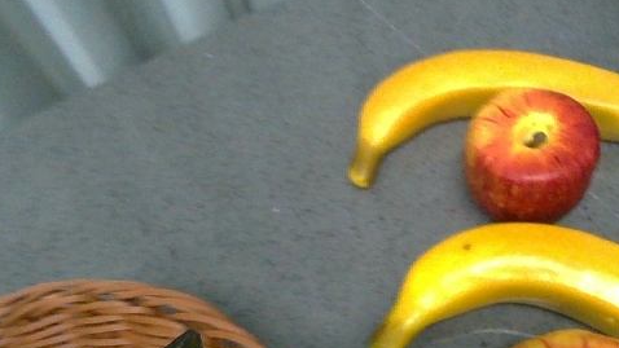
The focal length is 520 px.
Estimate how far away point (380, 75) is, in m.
0.379
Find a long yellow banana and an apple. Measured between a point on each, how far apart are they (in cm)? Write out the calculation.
Long yellow banana: at (565, 271), depth ~ 23.7 cm
Apple: at (534, 141), depth ~ 25.4 cm
Gap across the image ~ 6.3 cm
Depth gap = 25.4 - 23.7 = 1.7 cm
Straight-line distance = sqrt(gap across the image**2 + depth gap**2) = sqrt(6.3**2 + 1.7**2) = 6.5 cm
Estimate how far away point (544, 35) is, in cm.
38.2
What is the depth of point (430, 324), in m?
0.251
